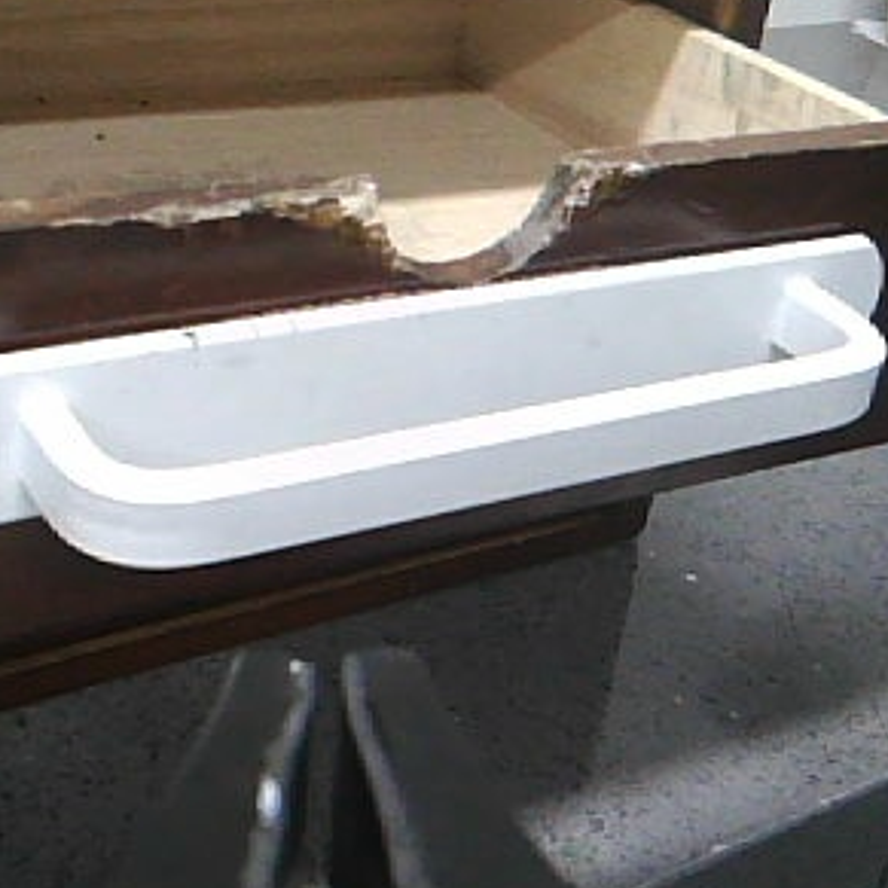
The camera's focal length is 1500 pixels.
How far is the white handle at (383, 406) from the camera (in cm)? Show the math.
Actual size ≈ 3.7 cm
Edges: (368, 303), (401, 520)
Size in pixels = sqrt((401 - 368)^2 + (520 - 303)^2) = 219 px
Distance = focal length * actual size / size in pixels = 1500 * 3.7 / 219 = 25.3 cm
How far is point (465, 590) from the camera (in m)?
0.485
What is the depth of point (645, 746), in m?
0.428
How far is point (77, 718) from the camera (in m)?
0.413
